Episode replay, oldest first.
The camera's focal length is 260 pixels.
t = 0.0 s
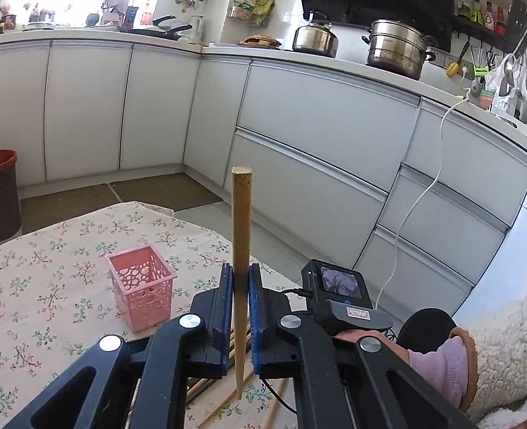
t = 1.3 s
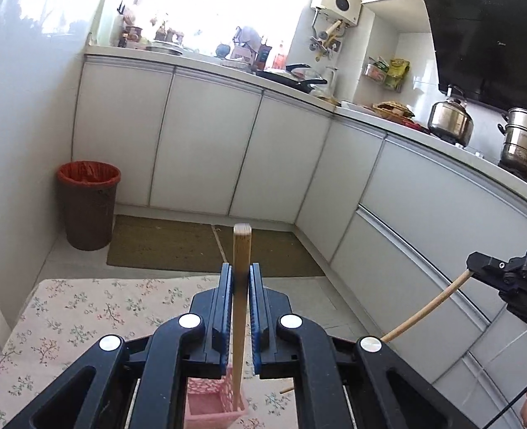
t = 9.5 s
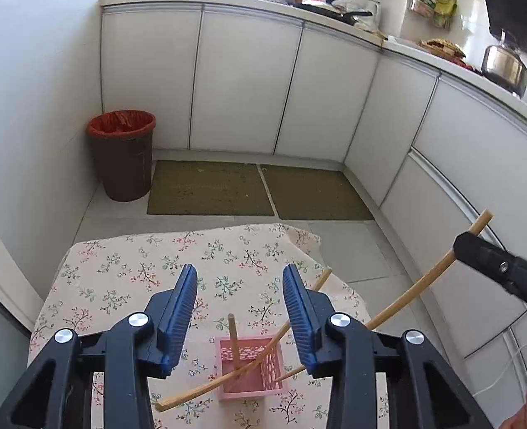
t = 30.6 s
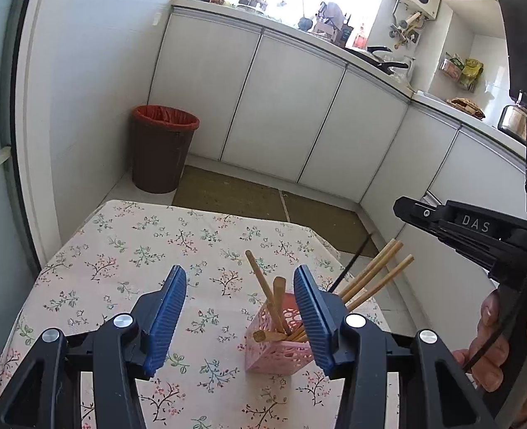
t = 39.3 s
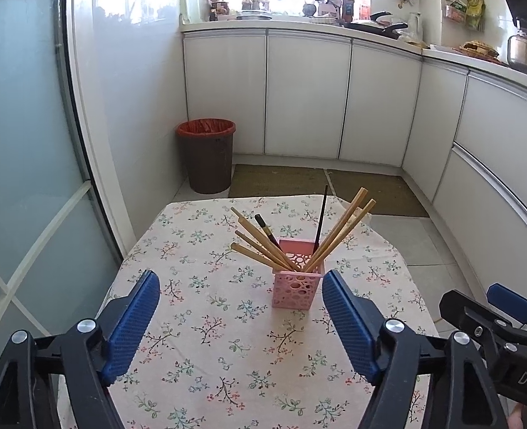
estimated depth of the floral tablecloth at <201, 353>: 34.8 cm
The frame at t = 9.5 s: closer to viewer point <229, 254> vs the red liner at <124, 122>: Point <229, 254>
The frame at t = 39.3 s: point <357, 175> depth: 139.1 cm
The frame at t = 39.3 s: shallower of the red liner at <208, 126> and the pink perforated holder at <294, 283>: The pink perforated holder
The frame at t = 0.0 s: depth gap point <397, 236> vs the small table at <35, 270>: 44.8 cm
